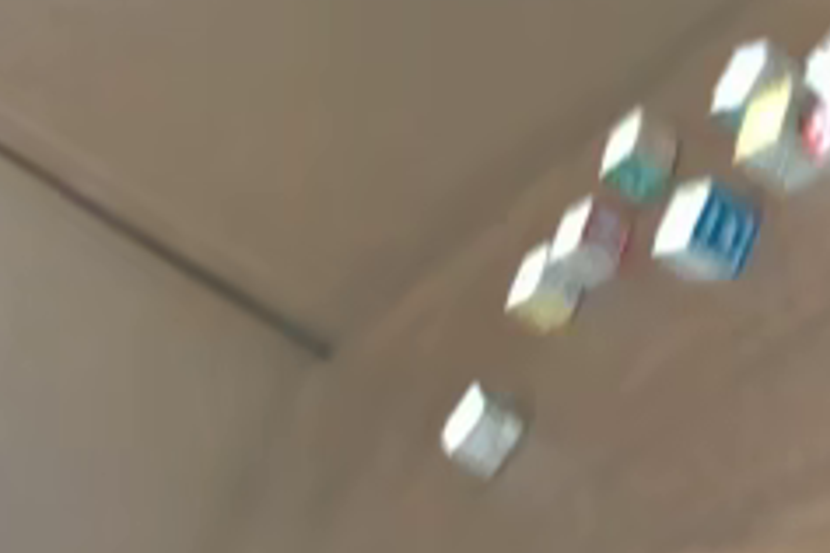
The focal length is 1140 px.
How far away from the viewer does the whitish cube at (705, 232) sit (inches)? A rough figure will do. 20
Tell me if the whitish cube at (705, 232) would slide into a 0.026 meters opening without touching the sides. nope
